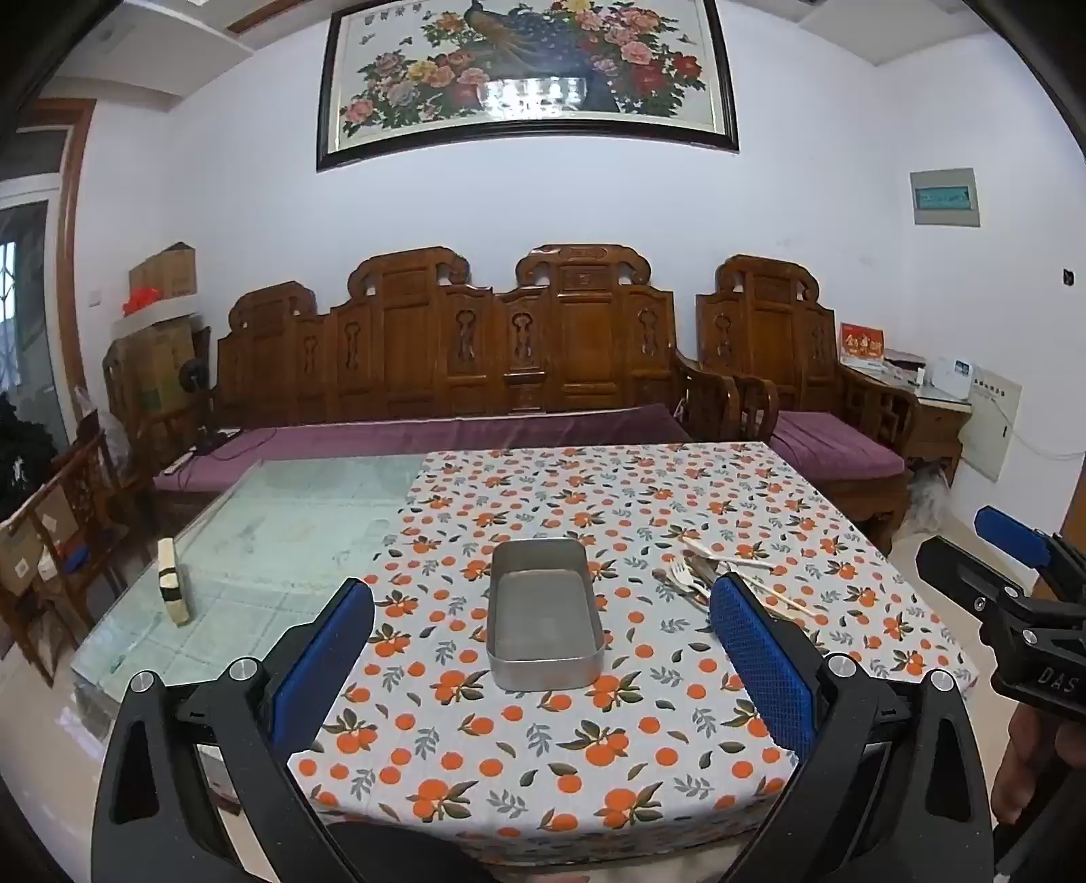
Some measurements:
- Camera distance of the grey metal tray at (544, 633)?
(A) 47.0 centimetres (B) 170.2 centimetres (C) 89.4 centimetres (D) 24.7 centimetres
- (A) 47.0 centimetres
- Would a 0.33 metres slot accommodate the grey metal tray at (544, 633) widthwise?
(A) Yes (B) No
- (A) Yes
